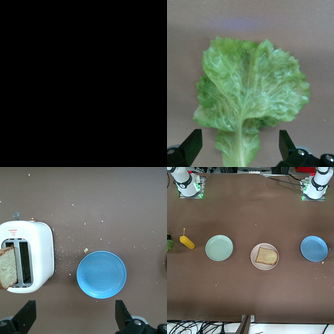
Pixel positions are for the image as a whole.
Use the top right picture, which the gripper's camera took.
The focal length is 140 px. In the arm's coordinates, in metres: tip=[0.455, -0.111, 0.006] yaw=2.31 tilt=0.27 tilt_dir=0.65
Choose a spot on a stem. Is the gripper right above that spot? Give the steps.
Stem: at (241, 153)
Where the gripper would land: (241, 132)
Error right in the picture ≈ 0.001 m
Error up in the picture ≈ -0.011 m
Picture right, in the arm's axes = (cos(yaw), sin(yaw)) = (cos(2.31), sin(2.31)) = (-0.674, 0.739)
Picture up, in the arm's axes = (-sin(yaw), cos(yaw)) = (-0.739, -0.674)
Move = error right × picture right + error up × picture up = 0.001 × (-0.674, 0.739) + (-0.011) × (-0.739, -0.674) = (0.007, 0.008) m
New position = tip + move = (0.455, -0.111) + (0.007, 0.008) = (0.462, -0.103) m
Distance to move = √(0.007² + 0.008²) = 0.011 m
Lined up (within 0.02 m)? 0.011 < 0.02, so yes
